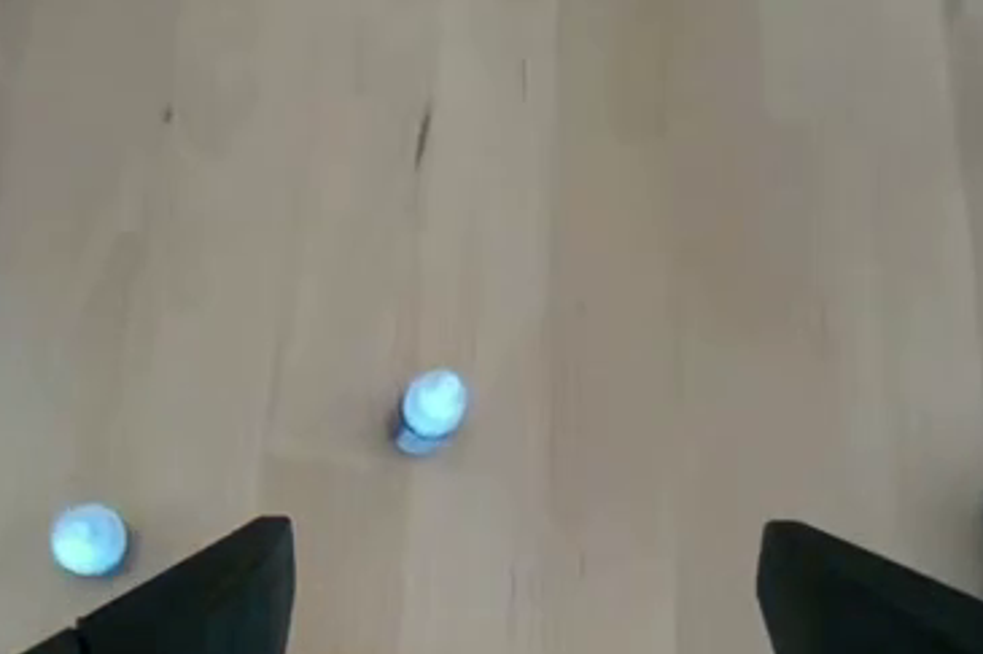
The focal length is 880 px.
Reading the picture like a line of English text, which of the white cap at (90, 534) or the small white-capped bottle at (437, 396) would you reach last? Answer: the small white-capped bottle
If a vertical line swept across the image from right to left, which would it hit last: the small white-capped bottle at (437, 396) or the white cap at (90, 534)? Answer: the white cap
Scanning the photo from top to bottom, which of the white cap at (90, 534) or the small white-capped bottle at (437, 396) would you reach first? Answer: the small white-capped bottle
